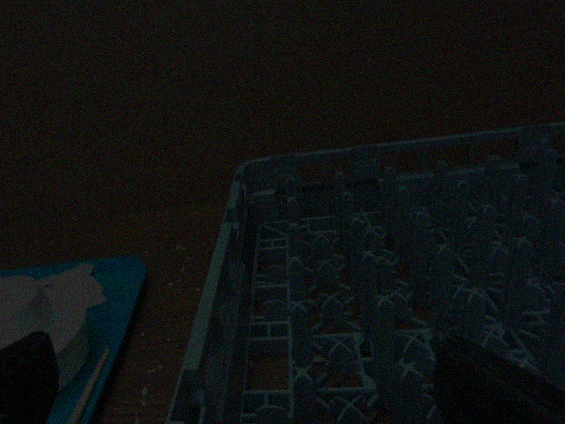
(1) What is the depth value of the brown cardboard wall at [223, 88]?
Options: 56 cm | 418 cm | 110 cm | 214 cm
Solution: 56 cm
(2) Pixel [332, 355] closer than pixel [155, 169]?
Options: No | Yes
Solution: Yes
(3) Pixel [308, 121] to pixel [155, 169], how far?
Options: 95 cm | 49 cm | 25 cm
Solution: 25 cm
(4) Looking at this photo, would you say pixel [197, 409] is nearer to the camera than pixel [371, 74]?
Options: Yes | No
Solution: Yes
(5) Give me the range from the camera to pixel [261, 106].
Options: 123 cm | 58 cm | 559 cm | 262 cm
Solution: 58 cm
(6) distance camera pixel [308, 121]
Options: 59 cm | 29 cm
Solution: 59 cm
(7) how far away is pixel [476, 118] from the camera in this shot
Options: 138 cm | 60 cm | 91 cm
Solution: 60 cm
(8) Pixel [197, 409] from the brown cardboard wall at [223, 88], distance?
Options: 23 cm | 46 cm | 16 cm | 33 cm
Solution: 46 cm
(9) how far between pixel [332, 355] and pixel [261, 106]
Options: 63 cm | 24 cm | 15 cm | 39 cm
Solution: 39 cm
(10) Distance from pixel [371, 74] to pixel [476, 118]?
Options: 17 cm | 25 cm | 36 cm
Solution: 17 cm
